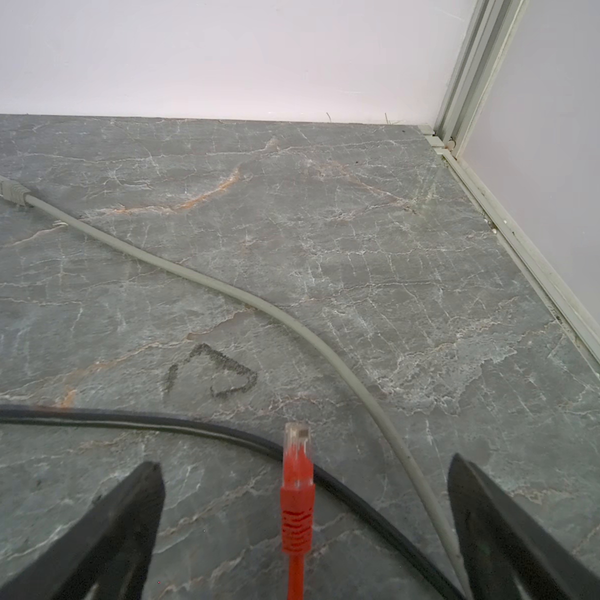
<question>What's the sideways correction so the jaws line up with the side rail near (x=594, y=338), in millimeters? Format: JSON Positive means right.</question>
<answer>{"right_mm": 202}</answer>
<question>Distance from the jaw tips to the side rail near (x=594, y=338) along the approach axis, in millimeters? Format: JSON</question>
<answer>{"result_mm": 129}</answer>
<question>Would the gripper still be short of the red plug near (x=297, y=494) after advancing 9.9 millimeters in the direction it points? Format: JSON</question>
<answer>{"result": true}</answer>
<question>To get the tool pointing straight at the red plug near (x=297, y=494), which way do I go and by how much, in millimeters? Format: JSON Count right and up as positive.</question>
<answer>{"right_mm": -2, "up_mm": -37}</answer>
